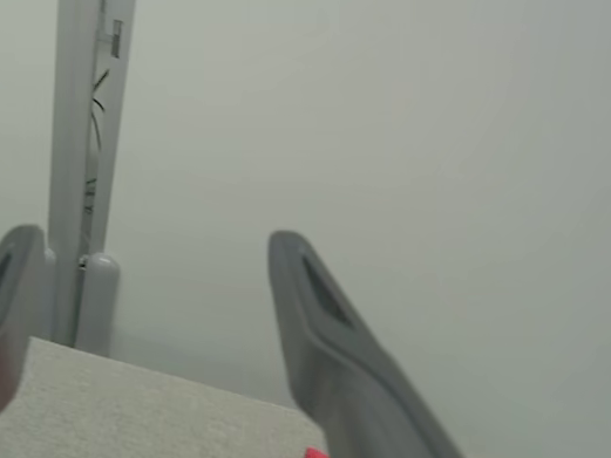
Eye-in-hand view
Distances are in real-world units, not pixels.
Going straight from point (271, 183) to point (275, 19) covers 6.2 inches.
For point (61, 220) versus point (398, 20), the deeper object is point (61, 220).
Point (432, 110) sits 21.2 inches from the camera.
